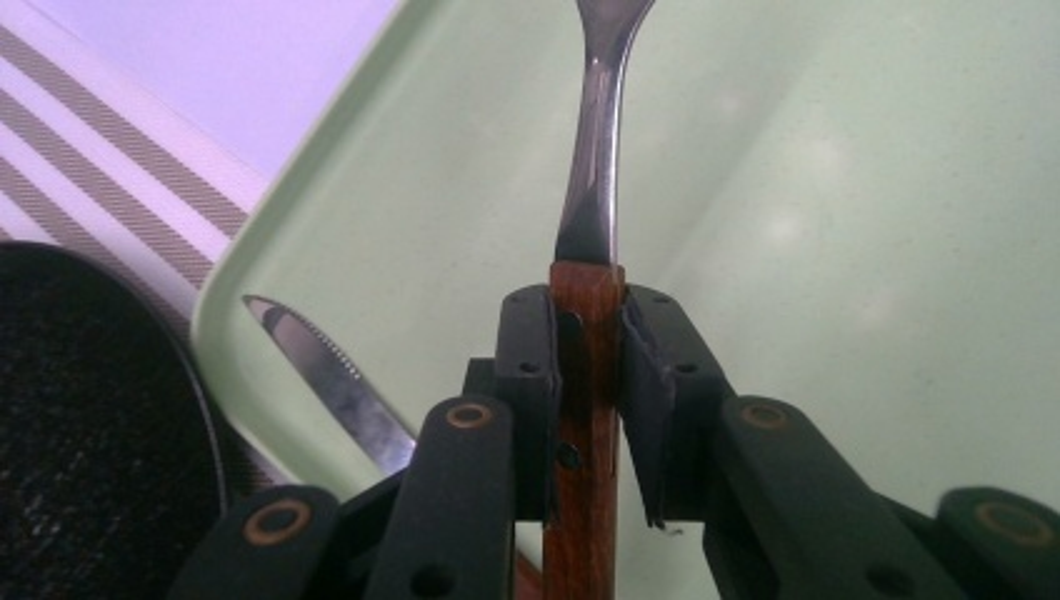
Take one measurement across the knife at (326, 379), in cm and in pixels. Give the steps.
Actual size ≈ 1.6 cm
Endpoints: (314, 390), (348, 361)
Apparent size = √((348 - 314)² + (390 - 361)²) = 45 px
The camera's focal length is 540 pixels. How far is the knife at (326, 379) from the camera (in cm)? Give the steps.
Distance from the camera = focal length · actual size / apparent size = 540 · 1.6 / 45 = 19.2 cm
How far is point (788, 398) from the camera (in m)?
0.156
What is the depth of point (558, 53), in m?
0.184
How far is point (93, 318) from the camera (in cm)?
19.0
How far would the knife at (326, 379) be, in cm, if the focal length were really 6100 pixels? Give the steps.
Distance from the camera = focal length · actual size / apparent size = 6100 · 1.6 / 45 = 216.9 cm
